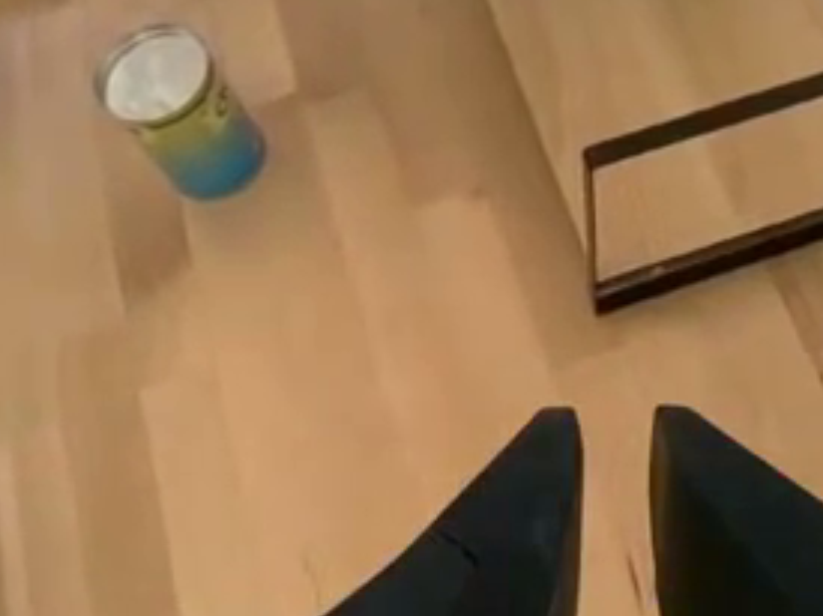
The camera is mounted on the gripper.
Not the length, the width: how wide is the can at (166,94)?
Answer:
5.9cm
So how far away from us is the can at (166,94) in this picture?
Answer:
54.8cm
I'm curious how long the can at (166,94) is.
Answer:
11.0cm
